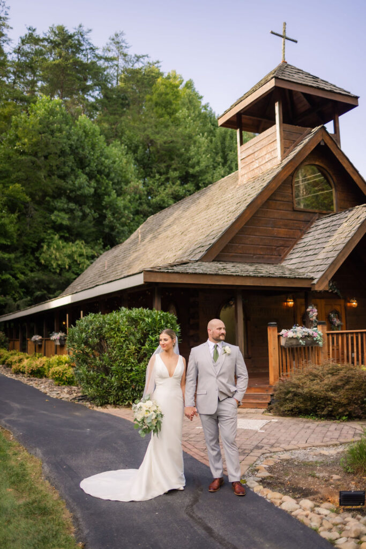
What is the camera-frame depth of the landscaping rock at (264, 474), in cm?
584.4
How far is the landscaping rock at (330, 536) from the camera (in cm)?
426.6
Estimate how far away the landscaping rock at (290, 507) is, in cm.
484.0
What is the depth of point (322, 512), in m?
4.723
